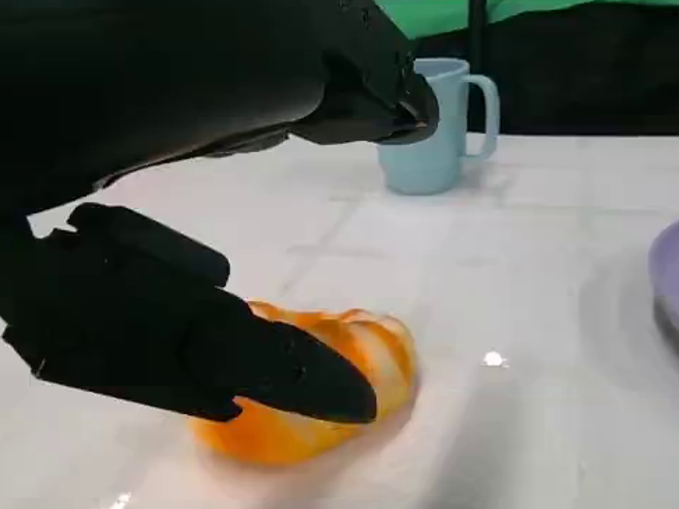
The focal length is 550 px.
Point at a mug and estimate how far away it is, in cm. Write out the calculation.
Pixel: (427, 168)
Opposite edges: (417, 195), (469, 73)
Apparent size = √((469 - 417)² + (195 - 73)²) = 133 px
True size ≈ 10.1 cm
Distance from the camera = focal length · true size / apparent size = 550 · 10.1 / 133 = 41.8 cm
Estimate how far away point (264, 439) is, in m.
0.218
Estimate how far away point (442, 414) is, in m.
0.242
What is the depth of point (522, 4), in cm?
71.0
